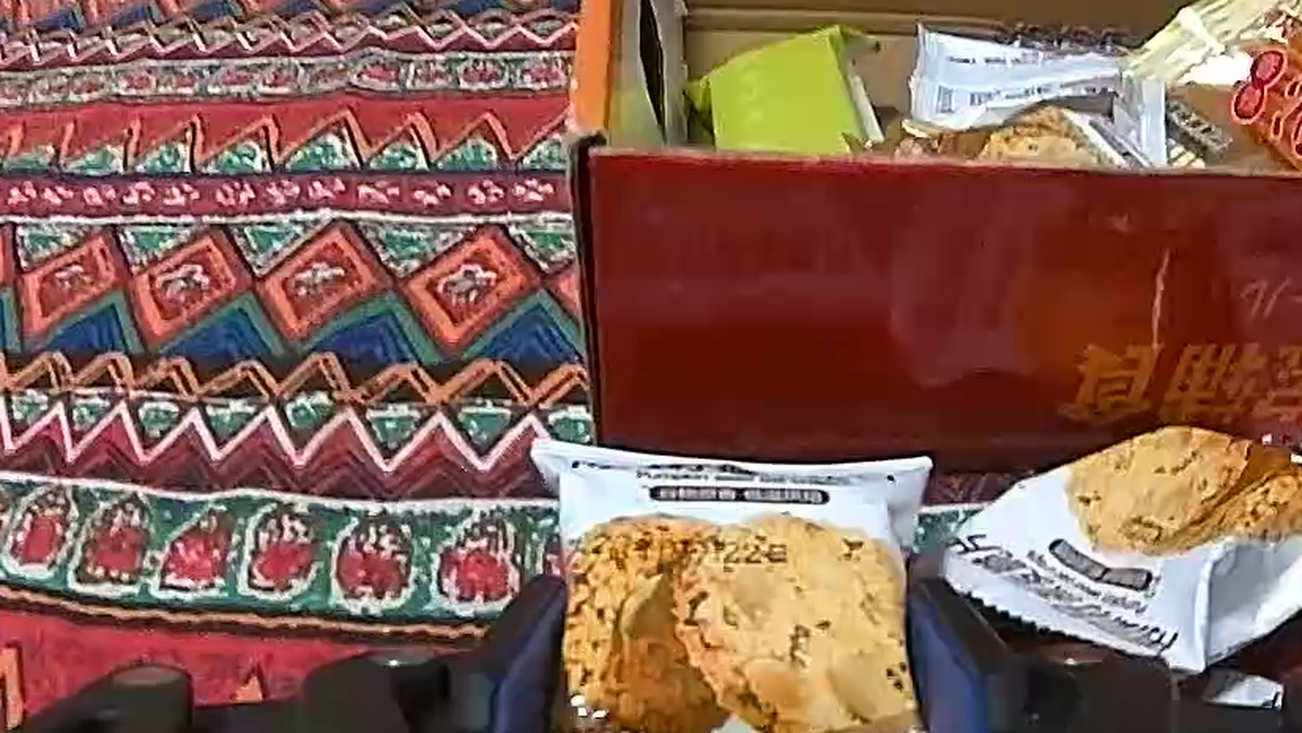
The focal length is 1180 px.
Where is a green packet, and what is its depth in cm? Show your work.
Location: (779, 92)
Edge pixels: (702, 111), (864, 85)
Apparent size = sqrt((864 - 702)**2 + (111 - 85)**2) = 164 px
True size ~ 4.3 cm
Distance from the camera = focal length * true size / apparent size = 1180 * 4.3 / 164 = 30.9 cm
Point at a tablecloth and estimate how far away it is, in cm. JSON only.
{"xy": [133, 273], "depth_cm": 27.2}
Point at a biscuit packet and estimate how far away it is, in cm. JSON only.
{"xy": [740, 651], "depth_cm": 14.3}
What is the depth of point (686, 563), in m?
0.152
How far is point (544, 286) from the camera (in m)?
0.274
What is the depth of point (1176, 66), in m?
0.360
